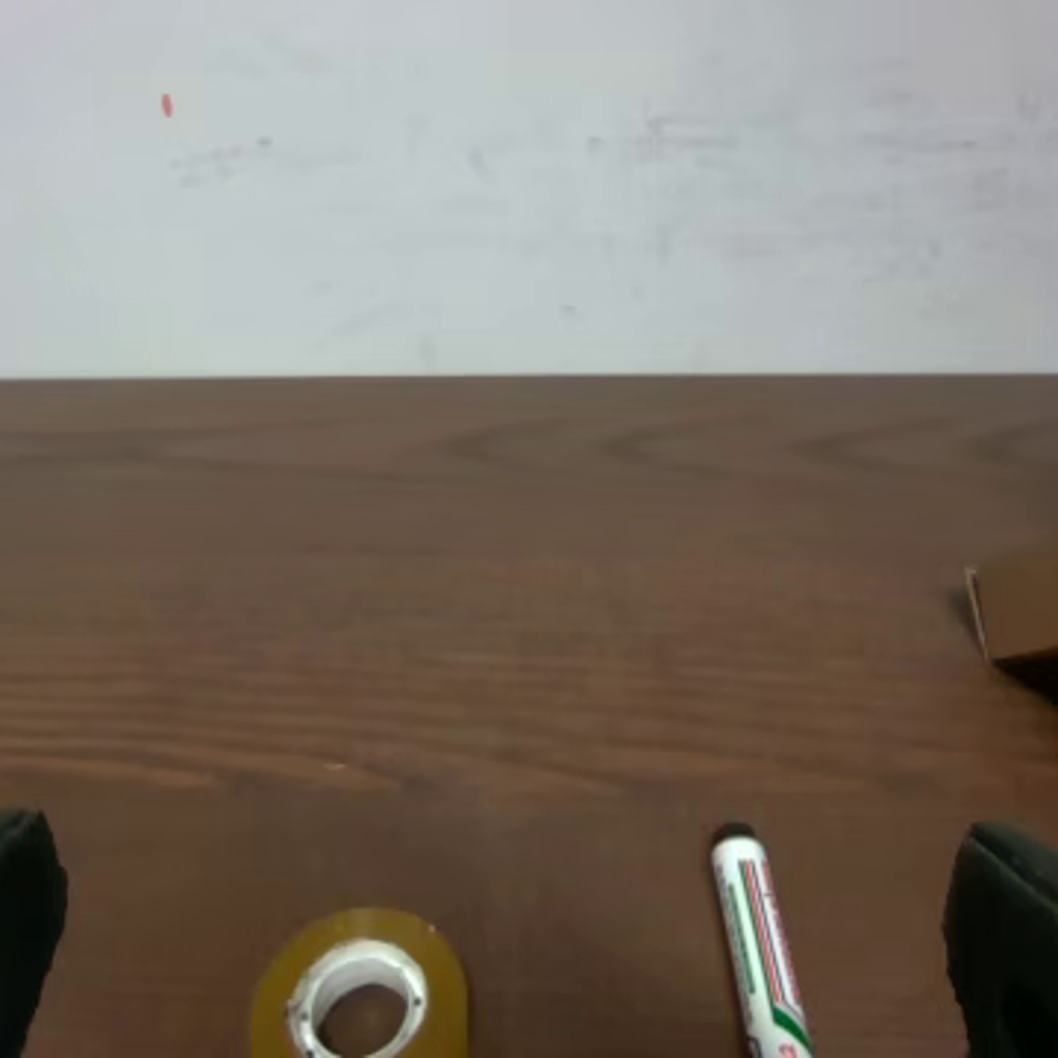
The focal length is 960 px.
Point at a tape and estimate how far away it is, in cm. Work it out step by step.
Pixel: (365, 944)
Edges: (260, 983), (465, 983)
Size in pixels = 465 - 260 = 205 px
Physical size ~ 5.3 cm
Depth = focal length * physical size / size in pixels = 960 * 5.3 / 205 = 24.8 cm
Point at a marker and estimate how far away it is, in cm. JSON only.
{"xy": [739, 862], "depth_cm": 27.5}
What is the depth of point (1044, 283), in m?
0.552
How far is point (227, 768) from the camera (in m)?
0.331
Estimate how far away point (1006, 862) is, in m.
0.085
